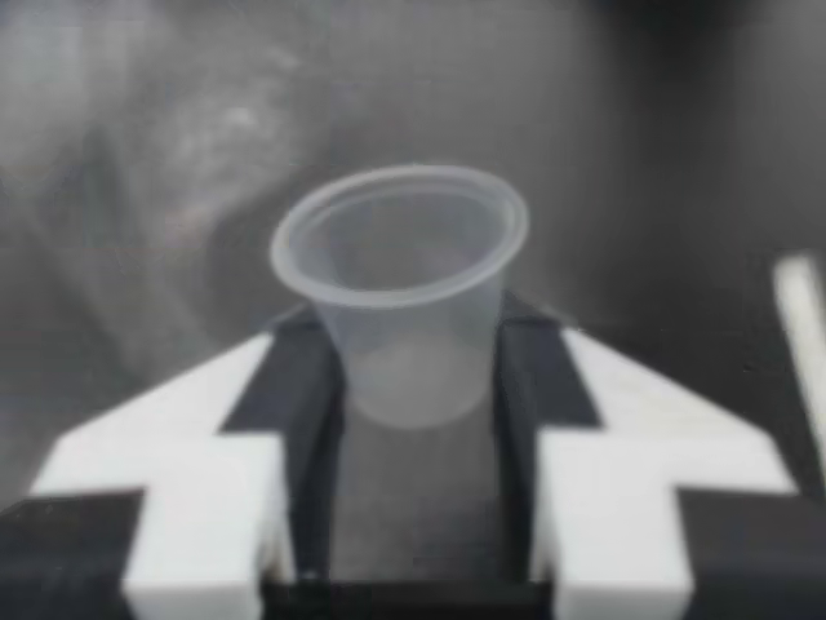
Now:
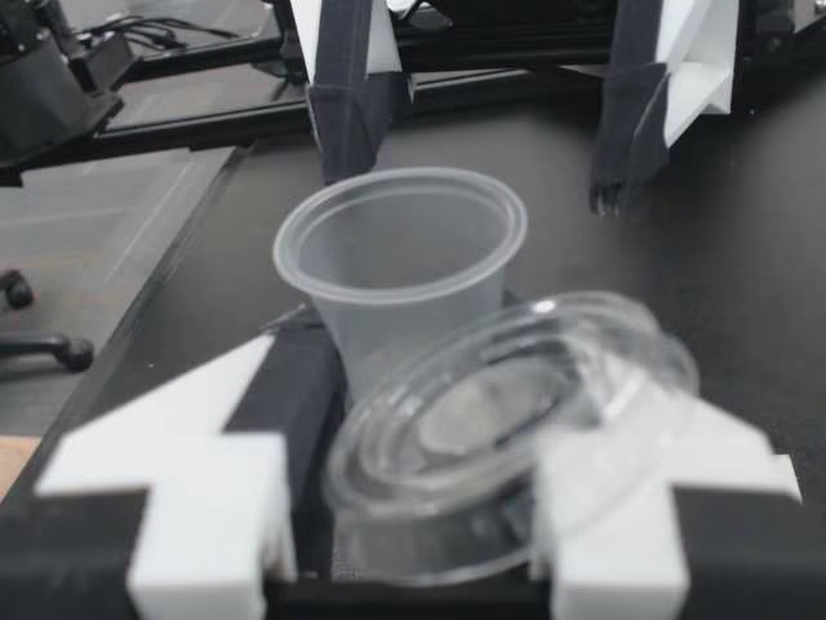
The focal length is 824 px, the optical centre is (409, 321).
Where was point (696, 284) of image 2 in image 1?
[704, 133]
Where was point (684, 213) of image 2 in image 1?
[692, 61]
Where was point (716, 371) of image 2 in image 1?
[727, 222]
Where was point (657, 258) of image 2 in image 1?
[661, 108]
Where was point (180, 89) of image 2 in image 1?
out of view
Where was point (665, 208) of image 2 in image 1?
[670, 56]
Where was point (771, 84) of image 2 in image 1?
out of view
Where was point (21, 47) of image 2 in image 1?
out of view
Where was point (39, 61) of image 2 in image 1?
out of view
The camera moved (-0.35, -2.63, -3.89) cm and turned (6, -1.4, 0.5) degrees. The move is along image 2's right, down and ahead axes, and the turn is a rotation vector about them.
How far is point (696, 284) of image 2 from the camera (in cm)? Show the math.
Match in image 1: (704, 133)
Lens distortion: small
Corrected for the turn = (704, 133) rotated by (-6, 1.4, -0.5) degrees = (720, 218)
Shift in y = 218 - 284 = -66 px
Pixels from centre = 218 - 321 = -103 px
Depth = (focal length * move down - pixels from centre * move ahead) / shift = (824 * (-2.63) - (-103) * (-3.89)) / (-66) = (-2167.12 - 400.67) / (-66) = -2567.79 / (-66) = 38.9 cm
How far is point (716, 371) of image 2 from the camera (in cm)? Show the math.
Match in image 1: (727, 222)
Lens distortion: small
Corrected for the turn = (727, 222) rotated by (-6, 1.4, -0.5) degrees = (747, 305)
Shift in y = 305 - 371 = -66 px
Pixels from centre = 305 - 321 = -16 px
Depth = (focal length * move down - pixels from centre * move ahead) / shift = (824 * (-2.63) - (-16) * (-3.89)) / (-66) = (-2167.12 - 62.24) / (-66) = -2229.36 / (-66) = 33.8 cm
